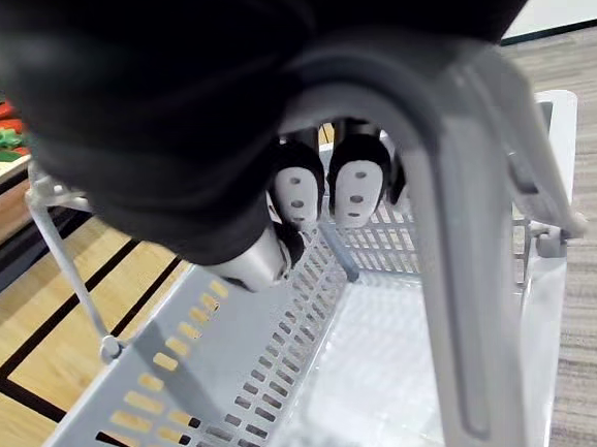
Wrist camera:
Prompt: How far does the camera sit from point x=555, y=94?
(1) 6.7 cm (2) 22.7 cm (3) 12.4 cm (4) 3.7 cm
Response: 2

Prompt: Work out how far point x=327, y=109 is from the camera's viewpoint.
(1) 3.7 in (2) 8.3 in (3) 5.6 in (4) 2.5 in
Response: 4

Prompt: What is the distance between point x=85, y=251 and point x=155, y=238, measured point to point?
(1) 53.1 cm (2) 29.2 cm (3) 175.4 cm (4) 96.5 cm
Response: 1

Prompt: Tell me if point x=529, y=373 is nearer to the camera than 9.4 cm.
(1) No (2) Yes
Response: 1

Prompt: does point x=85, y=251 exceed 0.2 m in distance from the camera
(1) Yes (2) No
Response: 1

